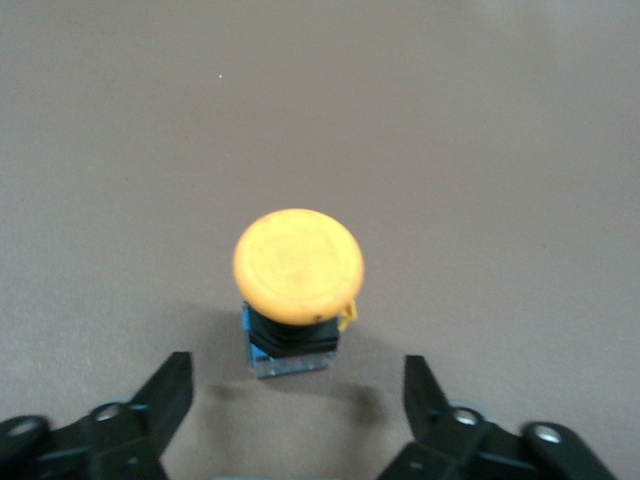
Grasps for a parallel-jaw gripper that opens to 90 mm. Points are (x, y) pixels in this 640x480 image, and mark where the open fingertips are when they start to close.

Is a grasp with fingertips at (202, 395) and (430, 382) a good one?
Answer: No

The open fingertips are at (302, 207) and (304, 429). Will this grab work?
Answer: Yes

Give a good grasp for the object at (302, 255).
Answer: [[209, 293], [377, 308]]

